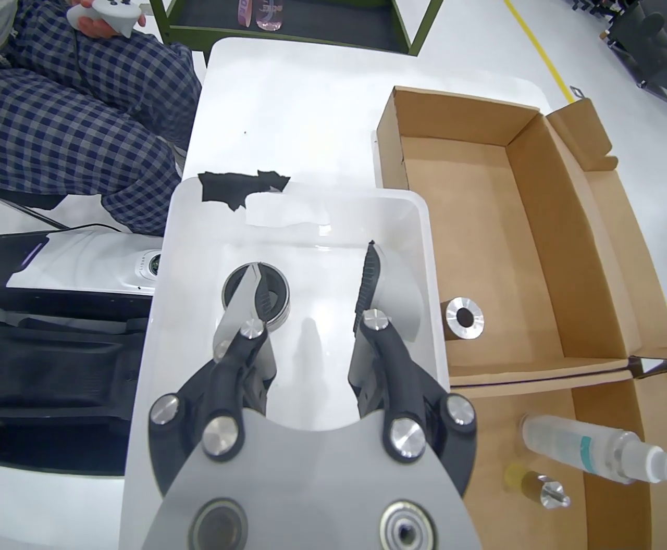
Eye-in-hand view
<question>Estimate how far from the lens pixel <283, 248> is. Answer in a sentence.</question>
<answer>From where the picture was taken, pixel <283, 248> is about 28.0 cm away.</answer>
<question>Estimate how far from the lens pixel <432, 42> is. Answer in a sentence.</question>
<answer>From where the picture was taken, pixel <432, 42> is about 146.8 cm away.</answer>
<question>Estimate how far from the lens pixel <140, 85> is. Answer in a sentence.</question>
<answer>From where the picture was taken, pixel <140, 85> is about 40.6 cm away.</answer>
